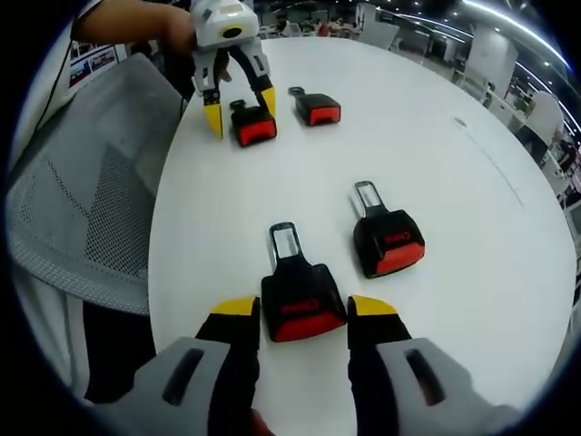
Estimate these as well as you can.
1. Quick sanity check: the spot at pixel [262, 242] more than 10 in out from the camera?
No.
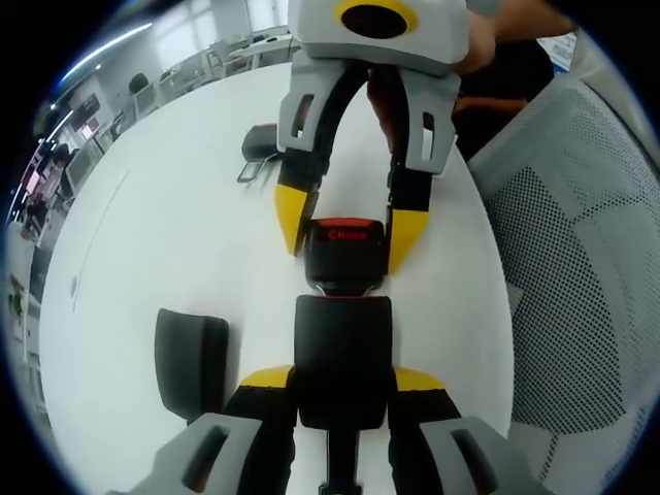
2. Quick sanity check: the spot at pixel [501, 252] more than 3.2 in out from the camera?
Yes.
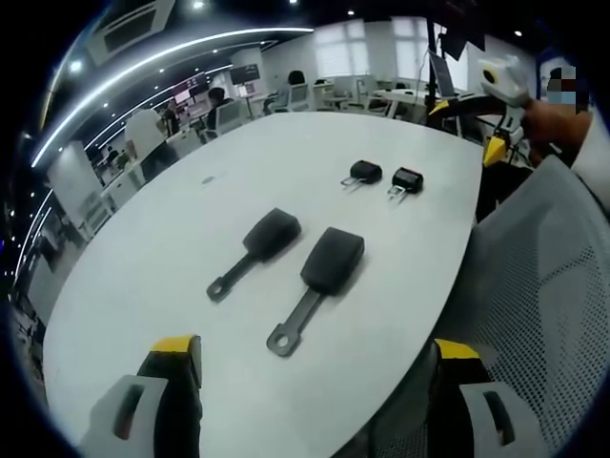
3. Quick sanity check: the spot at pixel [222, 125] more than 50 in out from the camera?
Yes.
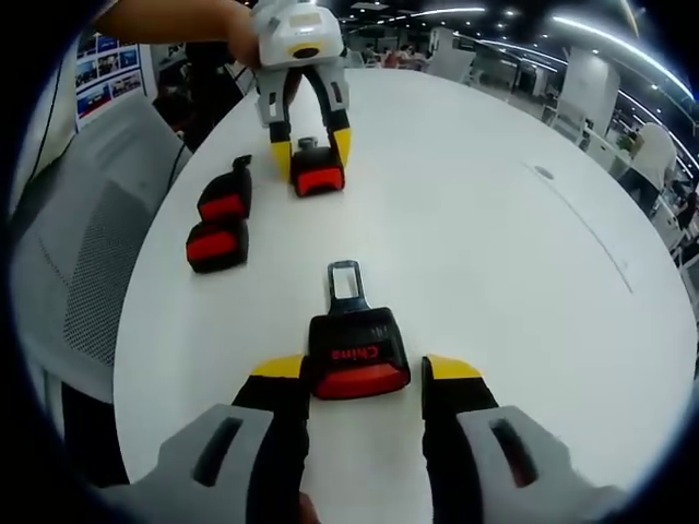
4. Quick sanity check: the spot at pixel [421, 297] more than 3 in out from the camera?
Yes.
